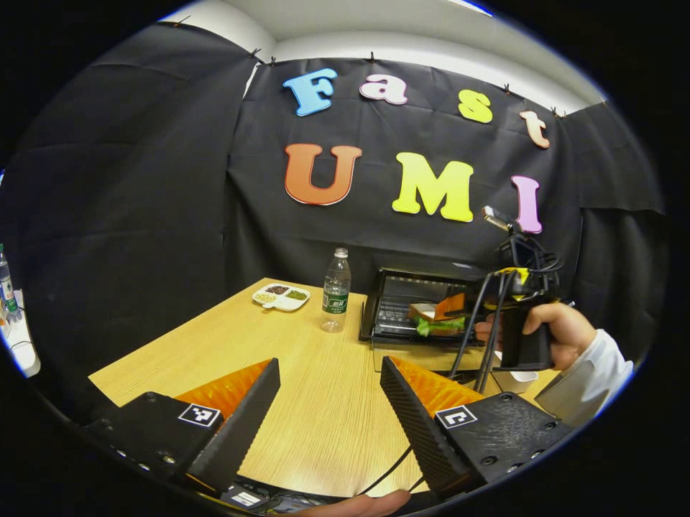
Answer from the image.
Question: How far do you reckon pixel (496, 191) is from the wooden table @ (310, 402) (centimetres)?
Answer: 109.5 cm

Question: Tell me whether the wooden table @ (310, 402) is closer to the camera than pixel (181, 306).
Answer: yep

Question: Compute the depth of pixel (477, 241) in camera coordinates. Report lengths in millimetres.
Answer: 861 mm

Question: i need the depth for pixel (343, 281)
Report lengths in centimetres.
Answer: 50.1 cm

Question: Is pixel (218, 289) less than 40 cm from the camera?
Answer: nope

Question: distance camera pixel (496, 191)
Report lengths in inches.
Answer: 32.7 in

